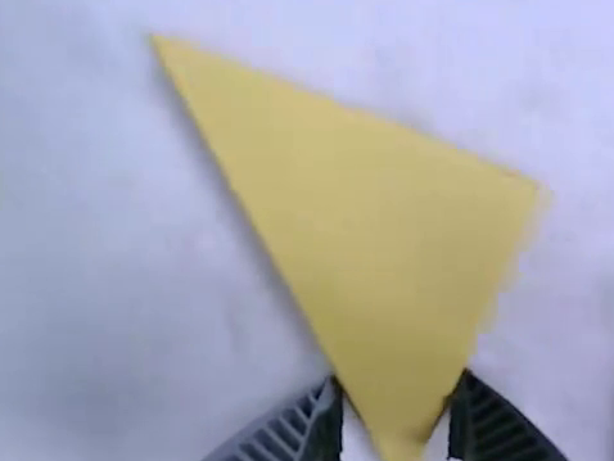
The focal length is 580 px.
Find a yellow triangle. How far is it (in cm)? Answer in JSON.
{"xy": [391, 231], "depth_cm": 10.6}
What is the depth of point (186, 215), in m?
0.113
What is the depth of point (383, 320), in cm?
11.2
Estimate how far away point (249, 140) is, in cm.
10.1
